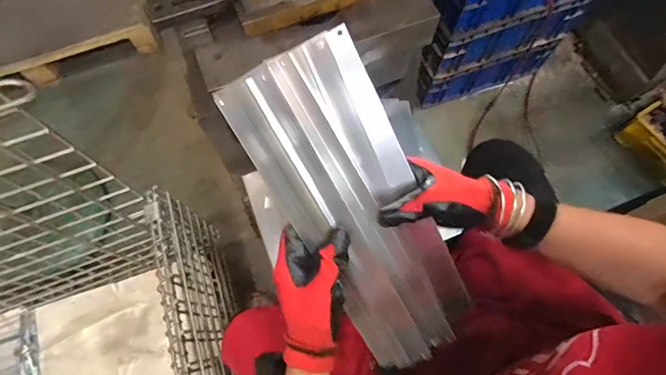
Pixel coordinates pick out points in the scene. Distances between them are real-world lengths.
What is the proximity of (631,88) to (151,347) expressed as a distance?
1706 millimetres

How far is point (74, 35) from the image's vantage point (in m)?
1.330

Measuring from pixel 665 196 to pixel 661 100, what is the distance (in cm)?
29.4

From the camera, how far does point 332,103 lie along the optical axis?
0.343m

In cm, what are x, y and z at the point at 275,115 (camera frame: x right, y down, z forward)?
(-4.9, -6.2, 32.4)

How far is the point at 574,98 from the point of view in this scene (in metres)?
1.383

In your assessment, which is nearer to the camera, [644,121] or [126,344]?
[126,344]

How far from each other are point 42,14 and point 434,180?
152.2 cm

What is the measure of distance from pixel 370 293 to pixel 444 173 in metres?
0.141

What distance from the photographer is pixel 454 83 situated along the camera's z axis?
47.89 inches

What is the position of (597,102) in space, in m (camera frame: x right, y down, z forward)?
(0.958, -0.306, 1.360)

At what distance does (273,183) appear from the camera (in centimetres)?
35.3

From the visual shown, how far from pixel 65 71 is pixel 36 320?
79.3cm

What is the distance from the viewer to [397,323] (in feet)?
1.280

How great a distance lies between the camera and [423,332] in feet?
1.280

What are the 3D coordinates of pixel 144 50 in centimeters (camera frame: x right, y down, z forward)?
(-63.8, -46.4, 128.0)

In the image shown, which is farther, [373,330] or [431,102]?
[431,102]

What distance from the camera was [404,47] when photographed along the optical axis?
616 mm

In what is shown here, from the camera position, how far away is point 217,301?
2.760 feet

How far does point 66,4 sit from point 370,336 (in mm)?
1483

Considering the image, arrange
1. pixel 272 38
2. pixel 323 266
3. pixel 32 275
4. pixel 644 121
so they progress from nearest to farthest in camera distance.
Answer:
pixel 323 266 < pixel 272 38 < pixel 32 275 < pixel 644 121

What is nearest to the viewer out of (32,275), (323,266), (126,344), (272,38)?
(323,266)
